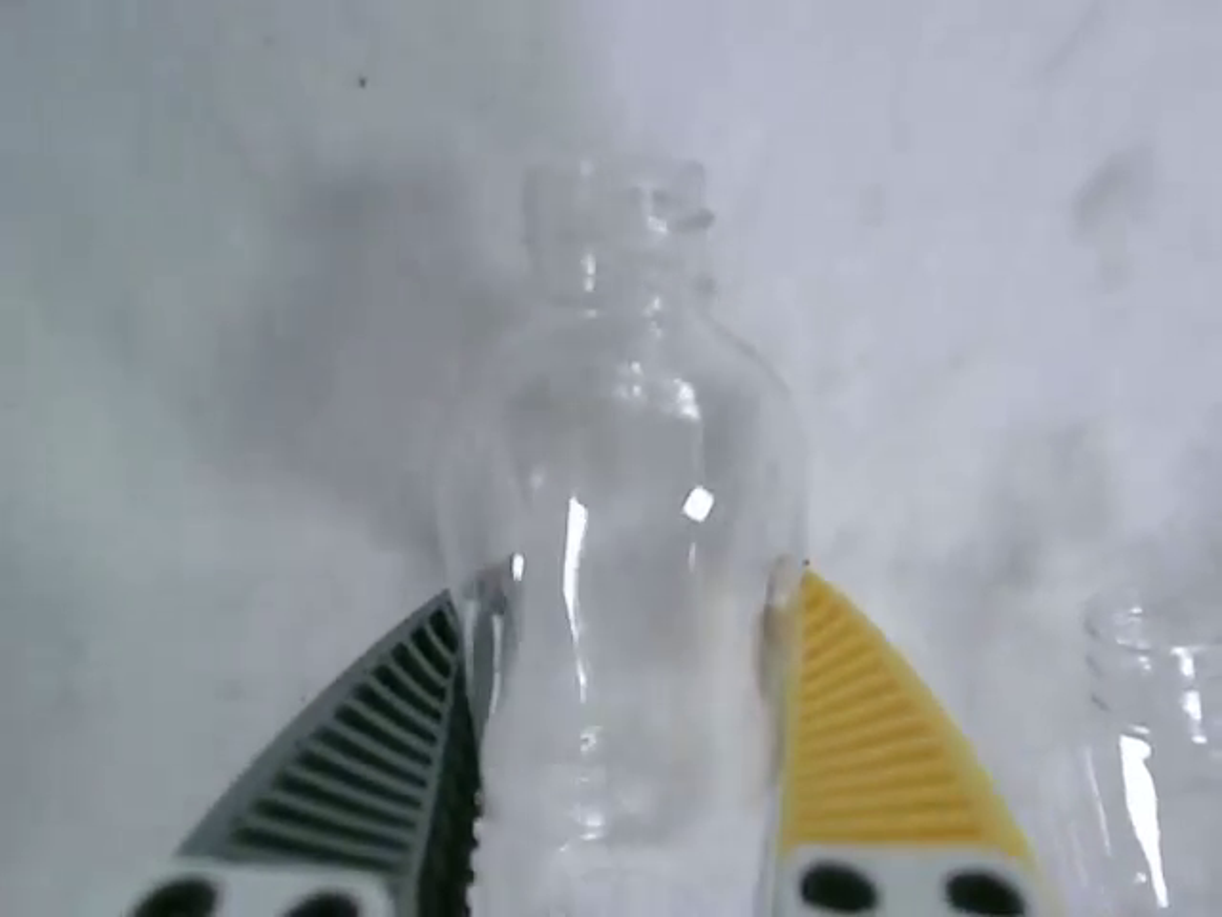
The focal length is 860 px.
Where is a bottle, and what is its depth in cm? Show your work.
Pixel: (621, 467)
Endpoints: (442, 538), (802, 538)
Size in the image = 802 - 442 = 360 px
Physical size ≈ 5.8 cm
Distance from the camera = focal length · physical size / size in the image = 860 · 5.8 / 360 = 13.9 cm
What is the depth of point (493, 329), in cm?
13.0
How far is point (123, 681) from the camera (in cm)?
13.3
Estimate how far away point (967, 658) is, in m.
0.144
